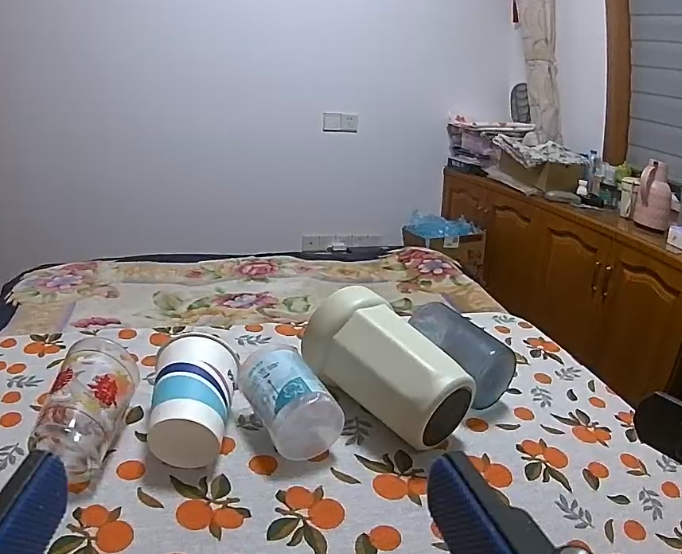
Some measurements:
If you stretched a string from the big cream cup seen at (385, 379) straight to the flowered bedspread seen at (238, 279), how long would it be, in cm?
About 110.3 cm.

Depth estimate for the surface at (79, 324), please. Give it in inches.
About 39.1 in from the camera.

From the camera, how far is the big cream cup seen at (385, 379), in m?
Its depth is about 0.354 m.

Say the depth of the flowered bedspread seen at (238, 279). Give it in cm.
140.4 cm, roughly.

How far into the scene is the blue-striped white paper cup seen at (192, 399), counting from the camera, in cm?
Close to 30.9 cm.

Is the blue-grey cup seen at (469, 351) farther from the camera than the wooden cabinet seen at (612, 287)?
No.

